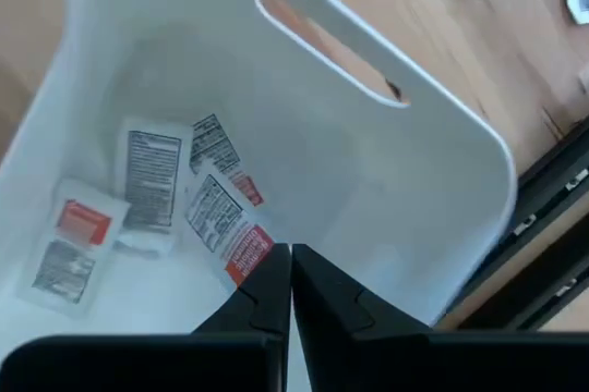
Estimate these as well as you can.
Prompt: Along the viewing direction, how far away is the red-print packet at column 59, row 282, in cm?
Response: around 17.3 cm

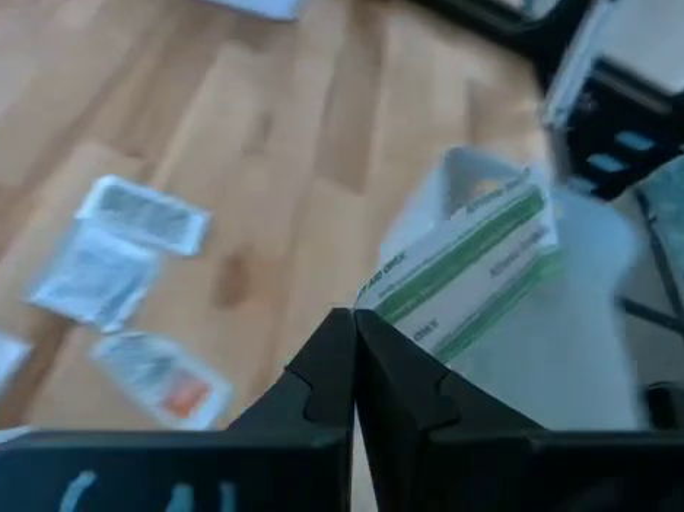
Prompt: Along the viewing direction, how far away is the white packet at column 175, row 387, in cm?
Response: around 22.4 cm

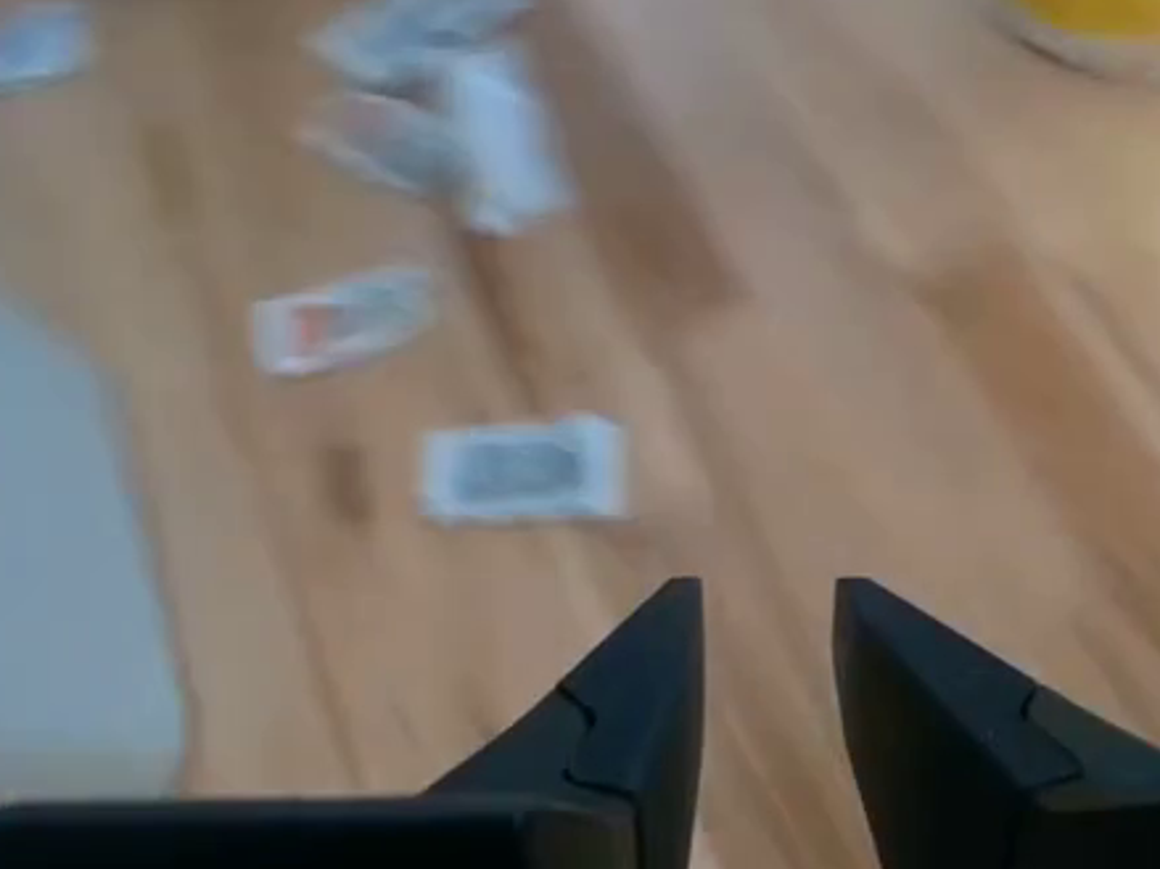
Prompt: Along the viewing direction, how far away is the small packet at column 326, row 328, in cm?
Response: around 30.9 cm

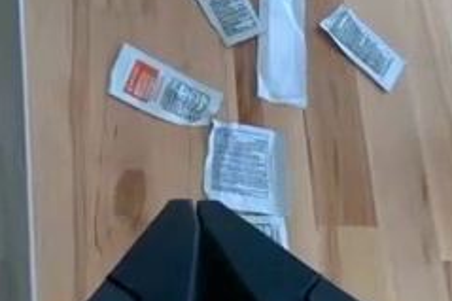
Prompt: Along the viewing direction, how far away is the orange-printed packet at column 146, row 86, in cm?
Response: around 33.6 cm

